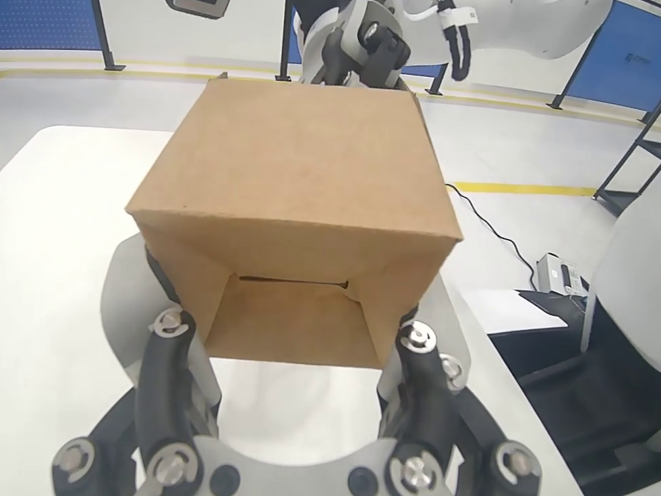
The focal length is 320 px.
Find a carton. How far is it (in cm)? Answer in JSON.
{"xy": [294, 176], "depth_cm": 8.4}
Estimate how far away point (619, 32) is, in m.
2.722
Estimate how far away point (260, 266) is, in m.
0.089
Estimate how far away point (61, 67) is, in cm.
251.5
